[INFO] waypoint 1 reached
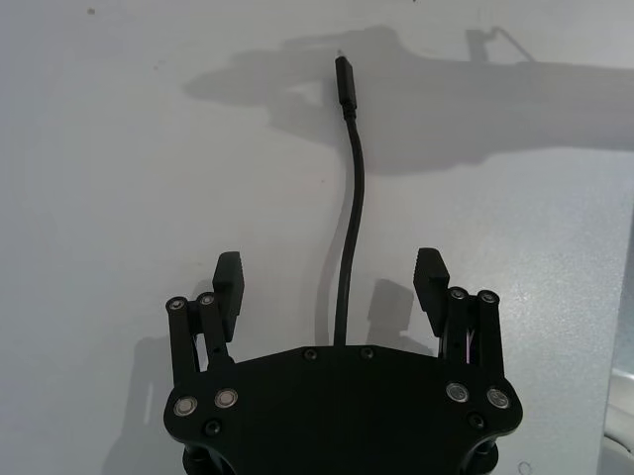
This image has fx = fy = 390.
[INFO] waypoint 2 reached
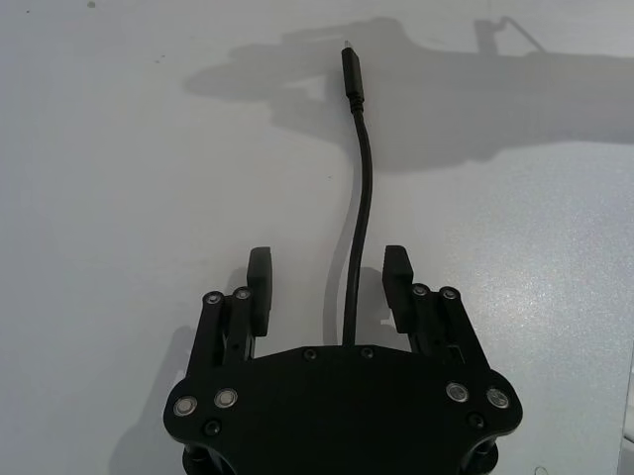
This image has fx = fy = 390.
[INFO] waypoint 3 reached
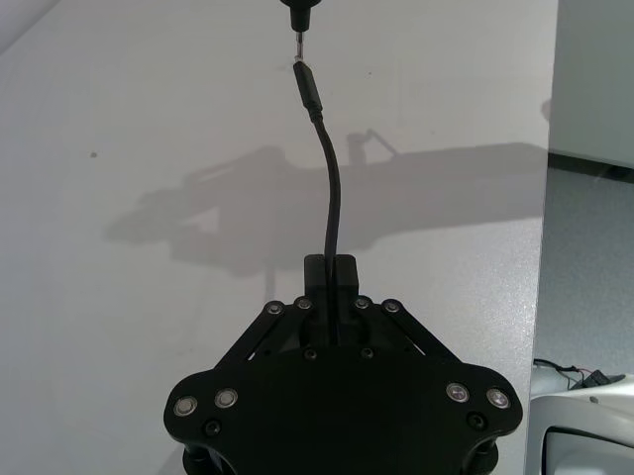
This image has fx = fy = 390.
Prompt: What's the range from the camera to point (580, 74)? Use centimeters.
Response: roughly 88.0 cm

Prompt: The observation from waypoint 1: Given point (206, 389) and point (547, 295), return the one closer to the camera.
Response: point (206, 389)

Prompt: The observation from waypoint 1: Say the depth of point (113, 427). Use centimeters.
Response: roughly 17.3 cm

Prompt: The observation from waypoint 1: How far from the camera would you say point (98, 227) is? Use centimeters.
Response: roughly 21.3 cm

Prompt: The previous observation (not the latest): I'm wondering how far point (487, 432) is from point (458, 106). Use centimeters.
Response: roughly 17.2 cm

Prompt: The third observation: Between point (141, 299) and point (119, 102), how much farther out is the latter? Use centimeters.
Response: roughly 10.2 cm

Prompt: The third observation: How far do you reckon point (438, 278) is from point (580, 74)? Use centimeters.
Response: roughly 92.4 cm

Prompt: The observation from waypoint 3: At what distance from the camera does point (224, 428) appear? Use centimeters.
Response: roughly 9.0 cm

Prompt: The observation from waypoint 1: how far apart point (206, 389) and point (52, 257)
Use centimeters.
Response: roughly 16.1 cm

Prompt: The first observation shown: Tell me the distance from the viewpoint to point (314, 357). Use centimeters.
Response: roughly 10.9 cm

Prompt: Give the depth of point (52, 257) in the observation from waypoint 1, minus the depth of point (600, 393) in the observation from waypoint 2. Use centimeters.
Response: 5.1 cm

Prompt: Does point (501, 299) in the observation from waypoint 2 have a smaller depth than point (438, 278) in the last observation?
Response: yes

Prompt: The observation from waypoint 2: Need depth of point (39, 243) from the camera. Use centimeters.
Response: roughly 19.2 cm

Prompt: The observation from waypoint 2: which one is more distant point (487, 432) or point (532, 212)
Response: point (532, 212)

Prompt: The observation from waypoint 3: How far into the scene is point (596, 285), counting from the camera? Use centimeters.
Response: roughly 99.4 cm

